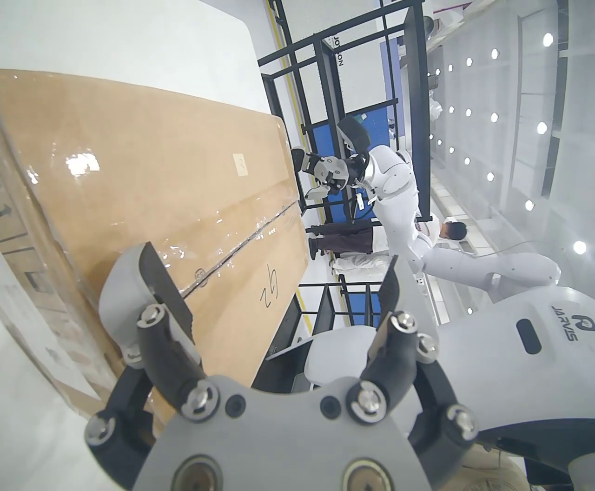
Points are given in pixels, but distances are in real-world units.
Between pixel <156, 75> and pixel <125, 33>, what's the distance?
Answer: 5.9 cm.
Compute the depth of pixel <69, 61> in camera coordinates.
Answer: 20.8 cm.
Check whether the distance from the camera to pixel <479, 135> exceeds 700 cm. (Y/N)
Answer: N.
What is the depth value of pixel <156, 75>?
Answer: 31.2 cm.
